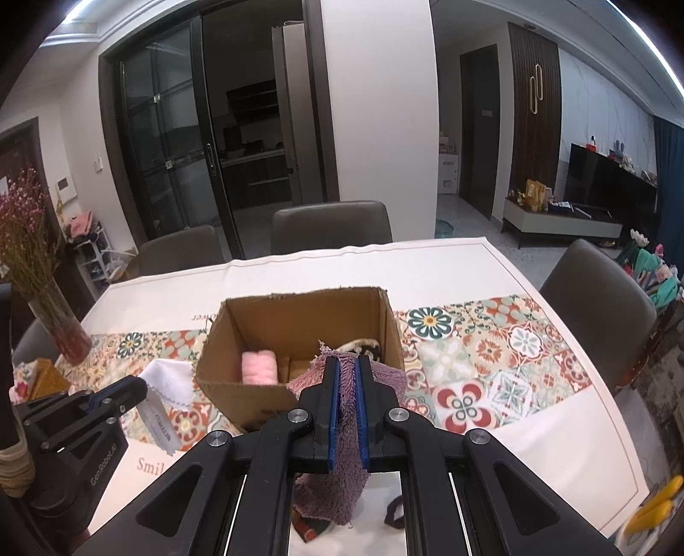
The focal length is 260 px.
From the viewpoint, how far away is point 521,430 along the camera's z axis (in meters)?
0.303

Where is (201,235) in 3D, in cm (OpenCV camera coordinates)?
(-48.3, -20.1, 77.5)

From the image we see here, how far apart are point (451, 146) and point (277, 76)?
9.643 feet

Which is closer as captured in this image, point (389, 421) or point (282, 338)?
point (389, 421)

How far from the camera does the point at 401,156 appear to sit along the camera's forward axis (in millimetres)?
1342

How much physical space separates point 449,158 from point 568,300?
337.3 centimetres

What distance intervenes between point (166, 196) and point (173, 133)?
47.2 cm

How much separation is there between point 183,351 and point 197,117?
1.492 metres

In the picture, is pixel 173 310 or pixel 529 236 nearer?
pixel 173 310

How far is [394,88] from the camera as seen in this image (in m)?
1.081

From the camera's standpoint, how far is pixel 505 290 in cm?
56.9

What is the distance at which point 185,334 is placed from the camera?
1.765 feet

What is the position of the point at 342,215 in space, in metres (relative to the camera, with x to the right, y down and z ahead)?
(-0.010, -0.246, 0.795)

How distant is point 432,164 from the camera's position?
1366mm

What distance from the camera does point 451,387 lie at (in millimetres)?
391

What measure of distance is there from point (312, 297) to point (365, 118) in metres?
1.274

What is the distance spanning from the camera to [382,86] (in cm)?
107.5

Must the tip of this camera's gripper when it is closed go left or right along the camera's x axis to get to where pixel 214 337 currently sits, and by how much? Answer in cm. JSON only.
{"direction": "left", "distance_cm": 17.6}

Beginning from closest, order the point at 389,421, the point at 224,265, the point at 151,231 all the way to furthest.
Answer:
the point at 389,421
the point at 224,265
the point at 151,231

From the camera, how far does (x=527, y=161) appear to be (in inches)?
76.23

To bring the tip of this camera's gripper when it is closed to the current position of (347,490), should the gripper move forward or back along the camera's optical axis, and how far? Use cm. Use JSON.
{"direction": "back", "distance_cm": 2.3}

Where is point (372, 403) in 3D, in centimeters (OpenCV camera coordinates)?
(0.9, 3.8, 8.6)

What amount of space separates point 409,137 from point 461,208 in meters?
2.118

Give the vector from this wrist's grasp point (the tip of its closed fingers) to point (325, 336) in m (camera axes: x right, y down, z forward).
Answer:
(-0.034, 0.030, 0.288)

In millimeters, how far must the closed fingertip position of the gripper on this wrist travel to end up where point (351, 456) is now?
46

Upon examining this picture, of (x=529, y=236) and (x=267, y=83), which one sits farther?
(x=267, y=83)

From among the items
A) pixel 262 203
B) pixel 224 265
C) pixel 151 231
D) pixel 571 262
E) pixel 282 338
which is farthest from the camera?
pixel 262 203
